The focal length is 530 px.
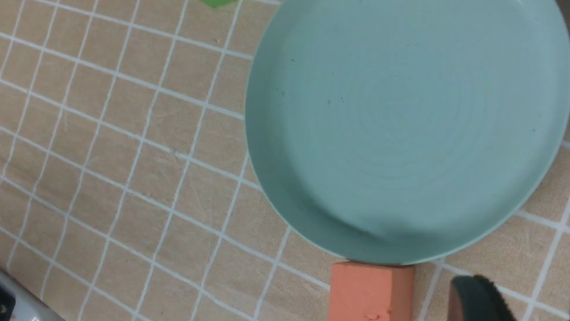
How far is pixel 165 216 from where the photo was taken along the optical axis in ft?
1.268

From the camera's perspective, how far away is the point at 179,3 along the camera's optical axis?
40.9 cm

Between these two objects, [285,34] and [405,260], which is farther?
[285,34]

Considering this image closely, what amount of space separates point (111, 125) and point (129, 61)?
0.052m

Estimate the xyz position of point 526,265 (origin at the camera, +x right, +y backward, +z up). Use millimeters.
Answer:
(121, -259, -53)

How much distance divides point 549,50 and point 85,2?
36.8cm

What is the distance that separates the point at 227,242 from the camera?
35.5cm

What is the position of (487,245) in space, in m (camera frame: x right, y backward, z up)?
(0.105, -0.269, -0.044)

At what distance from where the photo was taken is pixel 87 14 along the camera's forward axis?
461mm

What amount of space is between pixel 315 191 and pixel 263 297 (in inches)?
3.01

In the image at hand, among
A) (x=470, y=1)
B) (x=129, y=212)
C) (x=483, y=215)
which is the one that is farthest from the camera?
(x=129, y=212)

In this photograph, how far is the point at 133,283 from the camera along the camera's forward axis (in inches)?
15.47

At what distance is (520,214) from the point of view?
0.264 metres

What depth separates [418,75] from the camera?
0.990 feet

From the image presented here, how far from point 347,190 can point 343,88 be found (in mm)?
63

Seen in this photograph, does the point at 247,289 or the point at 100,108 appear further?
the point at 100,108

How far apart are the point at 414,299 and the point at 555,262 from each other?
2.93 inches

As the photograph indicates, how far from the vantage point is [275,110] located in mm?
345

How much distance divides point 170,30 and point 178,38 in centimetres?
1.2

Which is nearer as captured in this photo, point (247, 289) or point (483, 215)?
point (483, 215)

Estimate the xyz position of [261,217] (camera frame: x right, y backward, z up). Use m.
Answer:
(-0.015, -0.344, -0.037)

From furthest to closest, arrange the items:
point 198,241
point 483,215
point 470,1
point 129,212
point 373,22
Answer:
point 129,212 → point 198,241 → point 373,22 → point 470,1 → point 483,215

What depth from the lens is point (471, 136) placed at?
28.1 centimetres
